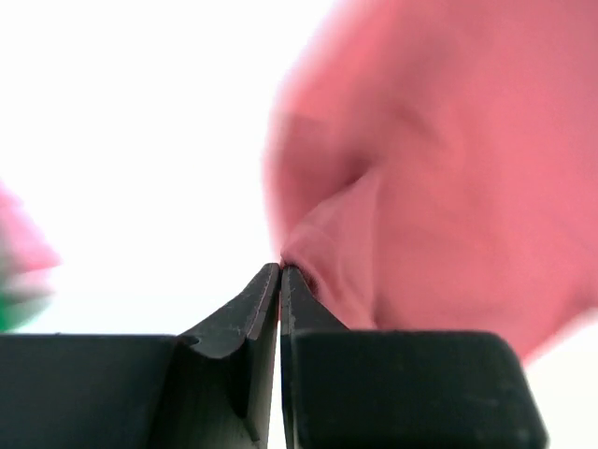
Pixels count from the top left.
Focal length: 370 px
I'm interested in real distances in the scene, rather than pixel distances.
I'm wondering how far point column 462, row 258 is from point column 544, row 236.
7.2 centimetres.
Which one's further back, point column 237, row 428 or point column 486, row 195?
Point column 486, row 195.
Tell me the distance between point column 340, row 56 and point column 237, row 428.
27.4 centimetres.
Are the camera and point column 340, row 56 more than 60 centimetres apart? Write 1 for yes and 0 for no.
0
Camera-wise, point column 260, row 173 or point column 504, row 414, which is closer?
Point column 504, row 414.
